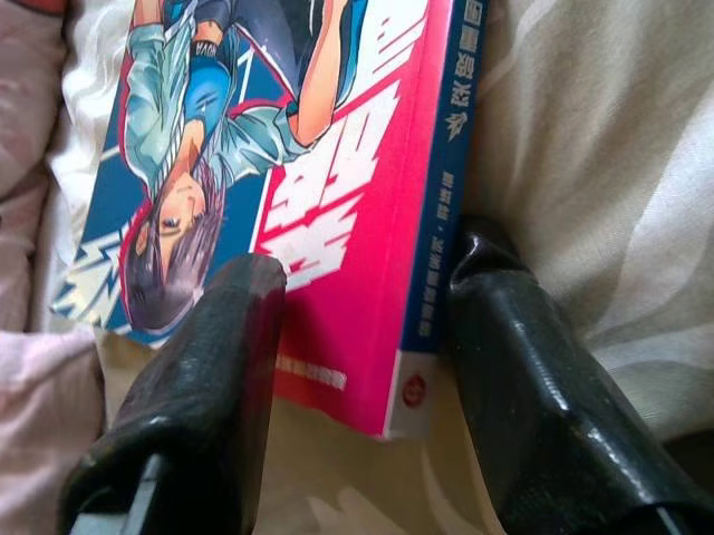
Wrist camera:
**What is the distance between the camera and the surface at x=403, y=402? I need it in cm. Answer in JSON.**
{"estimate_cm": 7.9}

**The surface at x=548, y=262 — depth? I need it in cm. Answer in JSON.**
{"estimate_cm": 7.9}

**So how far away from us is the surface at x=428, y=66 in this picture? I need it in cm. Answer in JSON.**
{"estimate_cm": 8.7}

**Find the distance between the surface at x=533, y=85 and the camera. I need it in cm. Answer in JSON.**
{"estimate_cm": 8.1}

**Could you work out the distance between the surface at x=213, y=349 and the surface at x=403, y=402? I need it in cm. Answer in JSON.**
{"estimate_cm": 3.5}

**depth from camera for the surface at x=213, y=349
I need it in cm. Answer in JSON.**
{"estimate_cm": 6.6}

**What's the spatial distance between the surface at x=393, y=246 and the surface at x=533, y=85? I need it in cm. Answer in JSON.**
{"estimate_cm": 3.9}

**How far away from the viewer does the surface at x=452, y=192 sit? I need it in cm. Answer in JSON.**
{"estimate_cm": 8.4}

